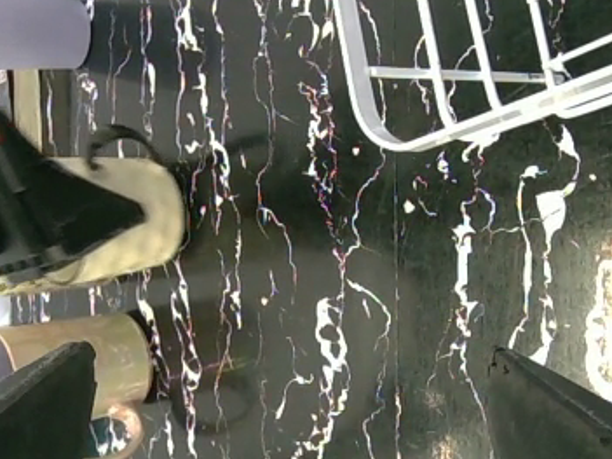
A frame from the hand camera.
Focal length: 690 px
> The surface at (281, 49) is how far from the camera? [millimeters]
Around 432 millimeters.
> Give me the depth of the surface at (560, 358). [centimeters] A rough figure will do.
Somewhere near 31 centimeters.
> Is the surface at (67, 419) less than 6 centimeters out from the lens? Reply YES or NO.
NO
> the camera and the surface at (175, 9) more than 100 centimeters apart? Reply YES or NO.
NO
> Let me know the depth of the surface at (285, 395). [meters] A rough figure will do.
Looks like 0.45 meters.
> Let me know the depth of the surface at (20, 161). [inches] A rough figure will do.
Looks like 15 inches.
